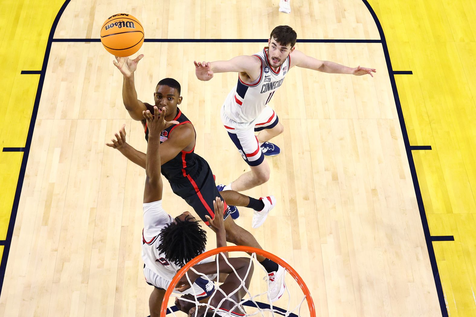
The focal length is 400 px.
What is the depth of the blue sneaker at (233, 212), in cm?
422.3
